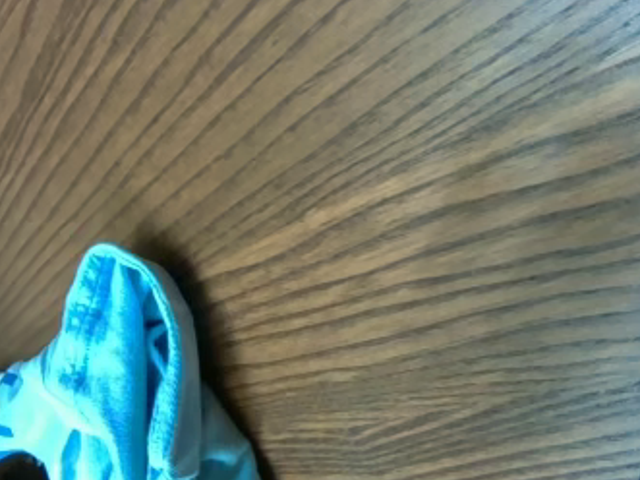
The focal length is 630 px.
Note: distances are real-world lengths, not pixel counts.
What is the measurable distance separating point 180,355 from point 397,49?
0.129 m

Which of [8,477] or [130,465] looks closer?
[8,477]

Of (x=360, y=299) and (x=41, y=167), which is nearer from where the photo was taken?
(x=360, y=299)

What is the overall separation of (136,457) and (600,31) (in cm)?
20.5

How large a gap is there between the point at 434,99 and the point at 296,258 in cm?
7.2

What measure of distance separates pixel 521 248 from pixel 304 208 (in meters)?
0.069

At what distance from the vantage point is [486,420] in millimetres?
182

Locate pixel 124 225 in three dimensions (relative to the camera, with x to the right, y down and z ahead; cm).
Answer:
(-7.9, -0.6, 25.6)

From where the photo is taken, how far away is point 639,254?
141 mm

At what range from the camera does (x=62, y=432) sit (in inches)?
10.68

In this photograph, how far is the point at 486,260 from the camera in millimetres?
165

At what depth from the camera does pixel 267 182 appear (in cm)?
20.2

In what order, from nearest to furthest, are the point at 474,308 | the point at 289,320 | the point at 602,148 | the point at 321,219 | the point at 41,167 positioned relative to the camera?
the point at 602,148 → the point at 474,308 → the point at 321,219 → the point at 289,320 → the point at 41,167

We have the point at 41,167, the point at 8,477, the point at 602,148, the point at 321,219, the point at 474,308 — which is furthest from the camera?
the point at 41,167

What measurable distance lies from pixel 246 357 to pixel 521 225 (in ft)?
0.405

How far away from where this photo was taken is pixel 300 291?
0.210 meters

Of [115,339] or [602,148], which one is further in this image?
[115,339]

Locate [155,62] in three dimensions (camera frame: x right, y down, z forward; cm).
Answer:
(-5.5, -5.9, 21.4)

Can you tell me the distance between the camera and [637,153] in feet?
0.442

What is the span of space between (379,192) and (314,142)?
2.5 cm

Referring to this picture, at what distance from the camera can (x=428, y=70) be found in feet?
0.516

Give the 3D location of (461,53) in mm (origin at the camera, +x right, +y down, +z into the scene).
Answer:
(34, -45, 151)

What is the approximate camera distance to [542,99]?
0.143 m
